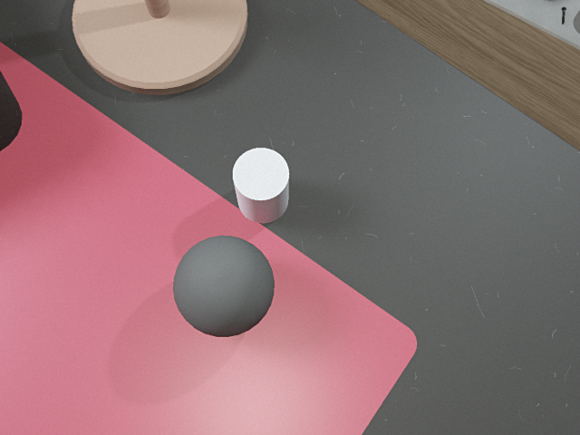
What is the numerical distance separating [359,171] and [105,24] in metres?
0.197

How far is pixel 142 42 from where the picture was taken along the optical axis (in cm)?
42.3

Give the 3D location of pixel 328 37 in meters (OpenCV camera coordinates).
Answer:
(0.027, -0.125, 0.441)

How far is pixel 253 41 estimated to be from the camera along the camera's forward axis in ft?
1.443

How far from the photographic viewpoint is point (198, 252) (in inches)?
13.43

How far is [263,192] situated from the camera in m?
0.359

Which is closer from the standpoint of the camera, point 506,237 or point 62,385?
point 62,385

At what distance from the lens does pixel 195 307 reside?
0.334 m

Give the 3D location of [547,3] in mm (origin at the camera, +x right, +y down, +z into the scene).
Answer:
(606, -504, 1496)

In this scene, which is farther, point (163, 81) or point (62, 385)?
point (163, 81)

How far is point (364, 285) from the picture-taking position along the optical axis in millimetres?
387

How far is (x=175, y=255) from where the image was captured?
1.286 feet

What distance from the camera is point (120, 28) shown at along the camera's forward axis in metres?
0.426

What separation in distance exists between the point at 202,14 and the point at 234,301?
208 mm

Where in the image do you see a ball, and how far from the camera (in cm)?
(224, 285), 32.9 cm

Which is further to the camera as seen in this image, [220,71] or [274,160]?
[220,71]

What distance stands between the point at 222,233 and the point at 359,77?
0.142 meters

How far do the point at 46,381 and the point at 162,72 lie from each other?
8.03 inches
